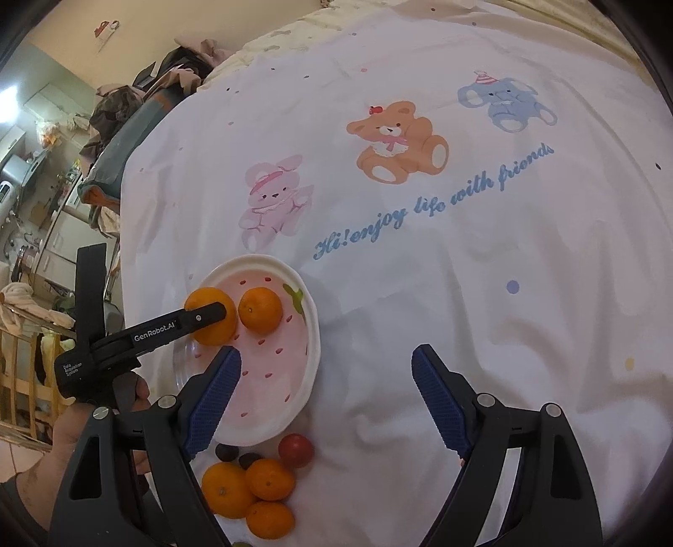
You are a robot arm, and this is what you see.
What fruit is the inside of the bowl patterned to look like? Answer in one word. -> Strawberry
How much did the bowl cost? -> Can't tell from the photo
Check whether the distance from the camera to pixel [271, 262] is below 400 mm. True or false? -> true
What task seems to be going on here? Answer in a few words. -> Putting fruit into a bowl
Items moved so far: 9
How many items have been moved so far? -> 9 items
